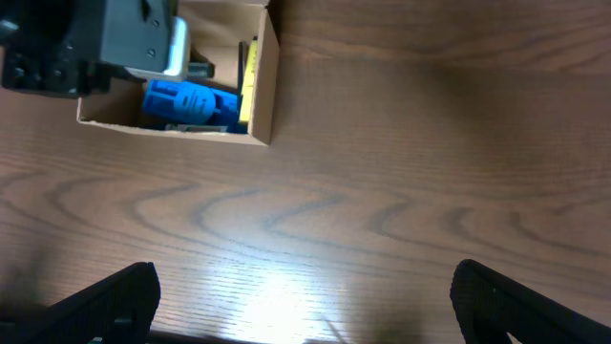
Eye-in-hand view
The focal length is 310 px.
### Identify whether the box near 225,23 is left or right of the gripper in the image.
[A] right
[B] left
[B] left

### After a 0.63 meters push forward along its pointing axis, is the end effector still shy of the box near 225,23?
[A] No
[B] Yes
[A] No

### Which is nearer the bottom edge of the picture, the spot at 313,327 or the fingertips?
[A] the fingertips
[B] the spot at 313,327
[B] the spot at 313,327

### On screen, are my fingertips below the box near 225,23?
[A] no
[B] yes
[B] yes

